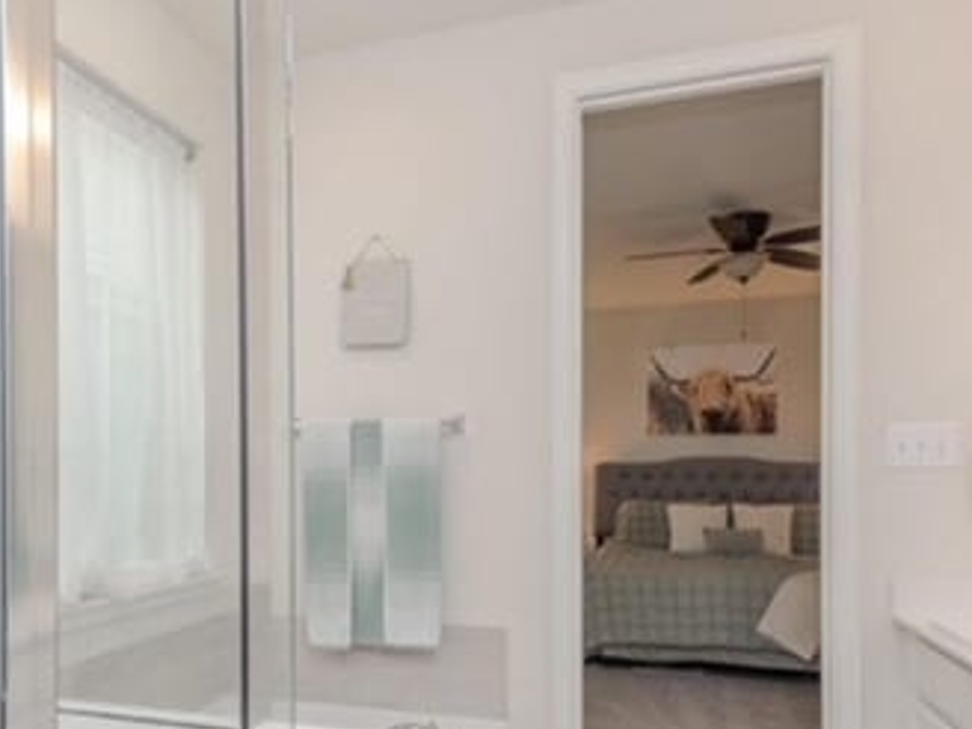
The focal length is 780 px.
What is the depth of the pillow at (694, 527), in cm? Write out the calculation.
Opposite edges: (667, 519), (729, 519)
Physical span ≈ 35.8 cm
Span in the image = 729 − 667 = 62 px
Depth = focal length × physical span / span in the image = 780 × 35.8 / 62 = 450.4 cm
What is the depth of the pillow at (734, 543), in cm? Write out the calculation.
Opposite edges: (704, 541), (765, 541)
Physical span ≈ 34.3 cm
Span in the image = 765 − 704 = 61 px
Depth = focal length × physical span / span in the image = 780 × 34.3 / 61 = 438.6 cm
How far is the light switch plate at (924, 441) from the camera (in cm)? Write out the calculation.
Opposite edges: (884, 445), (963, 445)
Physical span ≈ 17.3 cm
Span in the image = 963 − 884 = 79 px
Depth = focal length × physical span / span in the image = 780 × 17.3 / 79 = 170.8 cm
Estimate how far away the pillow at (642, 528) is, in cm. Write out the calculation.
Opposite edges: (614, 528), (671, 528)
Physical span ≈ 35.3 cm
Span in the image = 671 − 614 = 57 px
Depth = focal length × physical span / span in the image = 780 × 35.3 / 57 = 483.1 cm
